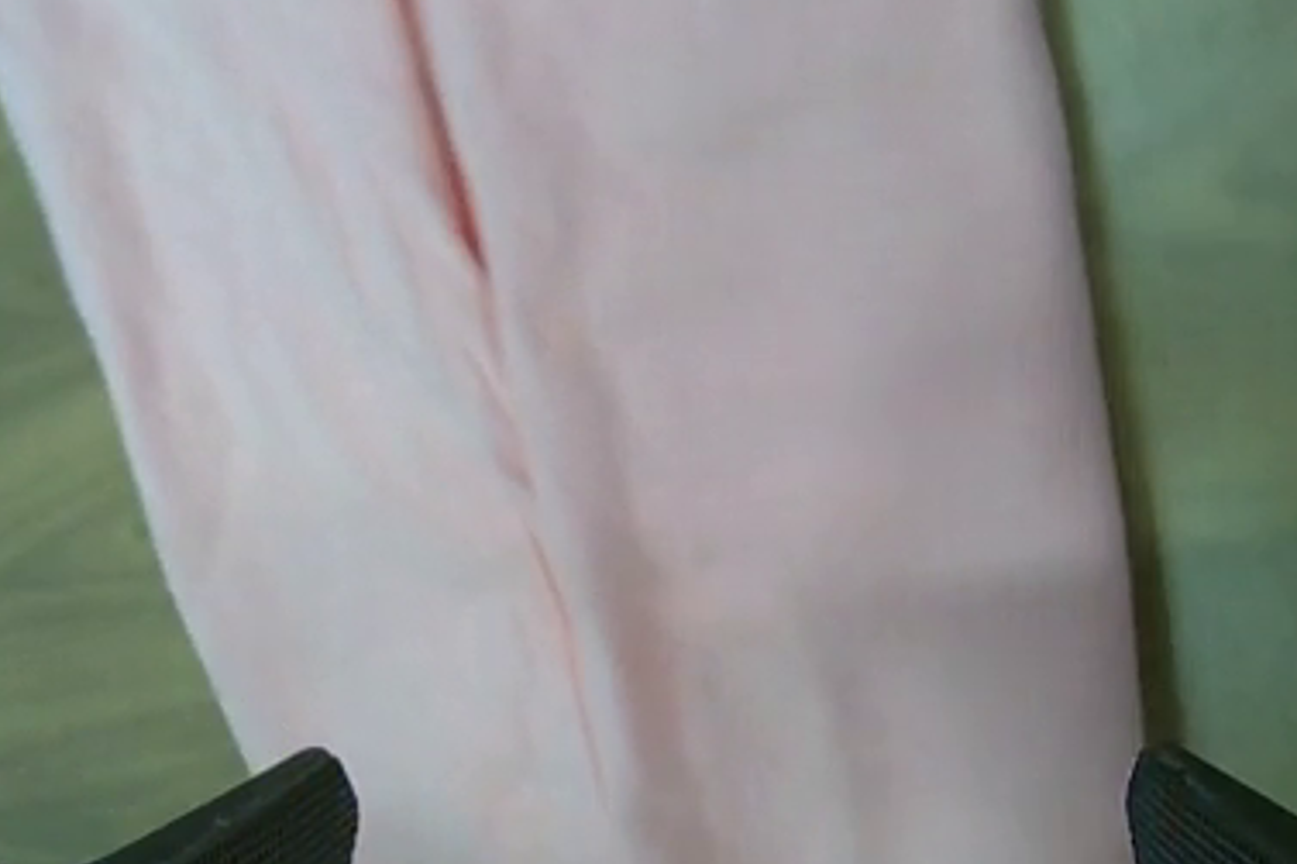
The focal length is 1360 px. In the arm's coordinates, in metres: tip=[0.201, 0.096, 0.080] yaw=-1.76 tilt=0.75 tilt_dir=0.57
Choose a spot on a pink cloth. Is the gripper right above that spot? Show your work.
Pink cloth: at (552, 163)
Going straight down, the gripper lands at: (995, 593)
Error right in the image ≈ -0.080 m
Error up in the image ≈ 0.061 m
Image right, in the arm's axes = (cos(yaw), sin(yaw)) = (cos(-1.76), sin(-1.76)) = (-0.188, -0.982)
Image up, in the arm's axes = (-sin(yaw), cos(yaw)) = (0.982, -0.188)
Move = error right · image right + error up · image up = -0.080 · (-0.188, -0.982) + 0.061 · (0.982, -0.188) = (0.075, 0.067) m
Goal = tip + move = (0.201, 0.096) + (0.075, 0.067) = (0.276, 0.163) m
Distance to move = √(0.075² + 0.067²) = 0.101 m
Lined up (within 0.02 m)? 0.101 ≥ 0.02, so no
